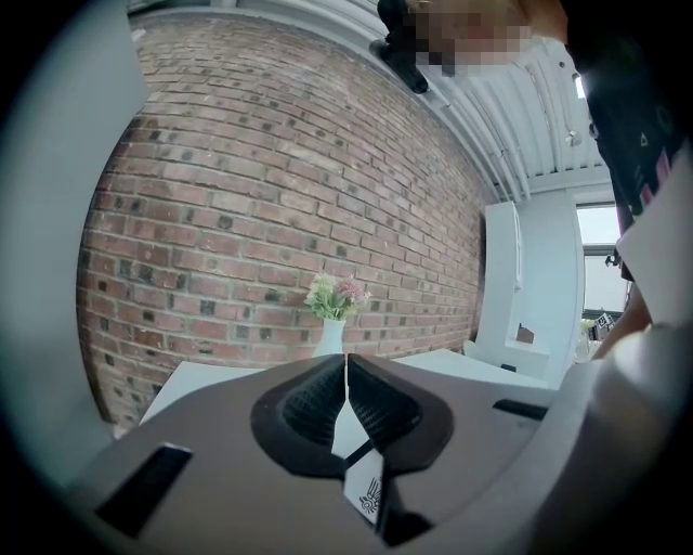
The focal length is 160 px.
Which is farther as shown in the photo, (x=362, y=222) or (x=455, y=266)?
(x=455, y=266)

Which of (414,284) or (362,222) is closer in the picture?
(362,222)

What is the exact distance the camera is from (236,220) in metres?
0.405

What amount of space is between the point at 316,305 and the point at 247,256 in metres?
0.247

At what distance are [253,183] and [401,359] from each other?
3.099 ft

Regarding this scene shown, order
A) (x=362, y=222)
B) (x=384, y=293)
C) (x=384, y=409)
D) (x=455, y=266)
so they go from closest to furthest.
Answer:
(x=384, y=409), (x=362, y=222), (x=384, y=293), (x=455, y=266)

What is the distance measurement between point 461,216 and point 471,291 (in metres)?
0.629

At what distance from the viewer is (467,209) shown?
1.156 meters

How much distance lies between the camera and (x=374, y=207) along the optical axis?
64.6cm

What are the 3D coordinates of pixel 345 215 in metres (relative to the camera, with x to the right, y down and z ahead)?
(-0.005, -0.219, 0.579)

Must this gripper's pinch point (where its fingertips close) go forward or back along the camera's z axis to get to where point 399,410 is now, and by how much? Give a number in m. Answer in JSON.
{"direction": "back", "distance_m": 0.054}

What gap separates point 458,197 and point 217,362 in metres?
1.676

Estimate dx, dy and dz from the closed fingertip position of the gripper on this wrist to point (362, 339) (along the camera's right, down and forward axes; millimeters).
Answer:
(51, 208, 523)

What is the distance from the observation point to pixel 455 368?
2.157ft

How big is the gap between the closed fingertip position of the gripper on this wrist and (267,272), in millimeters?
425

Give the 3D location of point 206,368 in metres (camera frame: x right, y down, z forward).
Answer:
(-0.404, 0.267, 0.347)

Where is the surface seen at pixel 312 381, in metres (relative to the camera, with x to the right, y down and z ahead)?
(-0.016, 0.050, 0.068)

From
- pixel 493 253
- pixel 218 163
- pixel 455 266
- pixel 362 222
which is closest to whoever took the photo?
pixel 218 163

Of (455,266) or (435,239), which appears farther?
(455,266)

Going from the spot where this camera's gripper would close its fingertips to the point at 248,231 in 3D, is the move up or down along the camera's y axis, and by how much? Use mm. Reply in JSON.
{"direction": "up", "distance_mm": 179}

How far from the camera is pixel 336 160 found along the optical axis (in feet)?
1.812

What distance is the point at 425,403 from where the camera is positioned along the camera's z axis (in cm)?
4.7

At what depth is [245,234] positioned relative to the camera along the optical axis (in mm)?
419

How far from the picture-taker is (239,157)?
391 mm

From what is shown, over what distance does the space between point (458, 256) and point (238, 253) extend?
1277 mm

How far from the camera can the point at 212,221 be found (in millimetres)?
373

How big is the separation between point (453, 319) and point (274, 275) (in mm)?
1174
